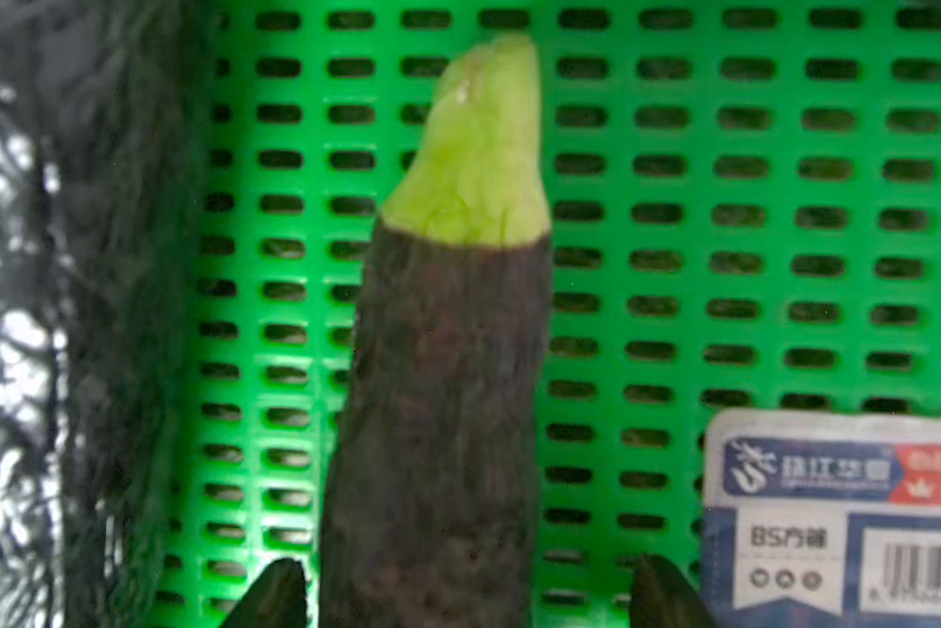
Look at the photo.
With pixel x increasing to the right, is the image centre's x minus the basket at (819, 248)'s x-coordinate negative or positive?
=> negative
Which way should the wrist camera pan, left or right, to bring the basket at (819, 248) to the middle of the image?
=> right
